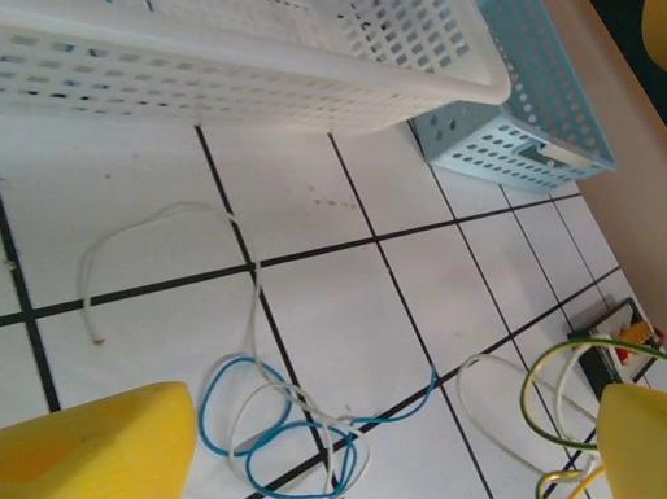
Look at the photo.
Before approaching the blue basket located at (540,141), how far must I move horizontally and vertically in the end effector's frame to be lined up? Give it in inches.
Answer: Right by 4.7 inches / down by 2.0 inches.
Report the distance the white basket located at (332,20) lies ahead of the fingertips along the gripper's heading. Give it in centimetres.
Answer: 35.8 centimetres.
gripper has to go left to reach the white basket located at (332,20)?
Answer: Yes.
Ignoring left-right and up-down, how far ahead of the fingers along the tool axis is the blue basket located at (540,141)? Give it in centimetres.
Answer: 32.4 centimetres.
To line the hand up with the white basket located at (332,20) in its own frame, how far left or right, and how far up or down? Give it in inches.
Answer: Left by 1.8 inches / up by 1.5 inches.
